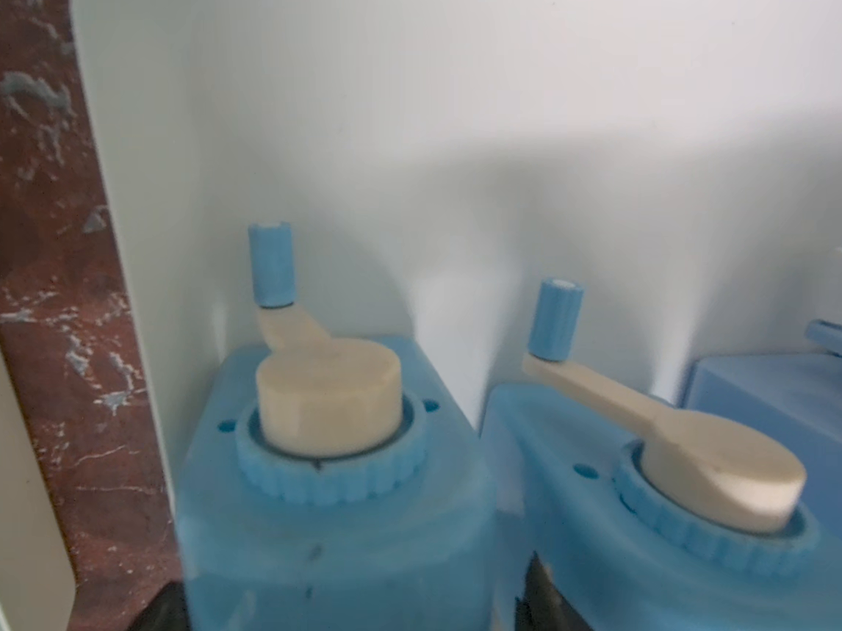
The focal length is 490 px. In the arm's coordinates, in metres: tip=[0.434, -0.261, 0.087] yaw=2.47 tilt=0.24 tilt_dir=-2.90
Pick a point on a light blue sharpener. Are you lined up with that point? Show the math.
Light blue sharpener: pixel (339, 527)
Where the gripper would land: (355, 597)
Error right in the image ≈ -0.005 m
Error up in the image ≈ 0.027 m
Image right, in the arm's axes = (cos(yaw), sin(yaw)) = (cos(2.47), sin(2.47)) = (-0.783, 0.622)
Image up, in the arm's axes = (-sin(yaw), cos(yaw)) = (-0.622, -0.783)
Move = error right × image right + error up × image up = -0.005 × (-0.783, 0.622) + 0.027 × (-0.622, -0.783) = (-0.013, -0.024) m
Goal = tip + move = (0.434, -0.261) + (-0.013, -0.024) = (0.421, -0.285) m
Distance to move = √((-0.013)² + (-0.024)²) = 0.027 m
Lined up (within 0.02 m)? 0.027 ≥ 0.02, so no
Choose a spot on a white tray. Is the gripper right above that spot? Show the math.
White tray: pixel (489, 108)
Where the gripper would land: (355, 597)
Error right in the image ≈ 0.045 m
Error up in the image ≈ 0.088 m
Image right, in the arm's axes = (cos(yaw), sin(yaw)) = (cos(2.47), sin(2.47)) = (-0.783, 0.622)
Image up, in the arm's axes = (-sin(yaw), cos(yaw)) = (-0.622, -0.783)
Move = error right × image right + error up × image up = 0.045 × (-0.783, 0.622) + 0.088 × (-0.622, -0.783) = (-0.090, -0.041) m
Goal = tip + move = (0.434, -0.261) + (-0.090, -0.041) = (0.344, -0.302) m
Distance to move = √((-0.090)² + (-0.041)²) = 0.099 m
Lined up (within 0.02 m)? 0.099 ≥ 0.02, so no
